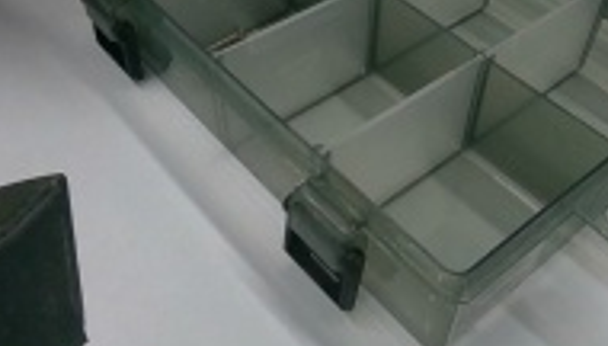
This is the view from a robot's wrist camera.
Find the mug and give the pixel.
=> I'd need a view that shows the mug, and this one doesn't.
Locate the box with one point.
=> 446,94
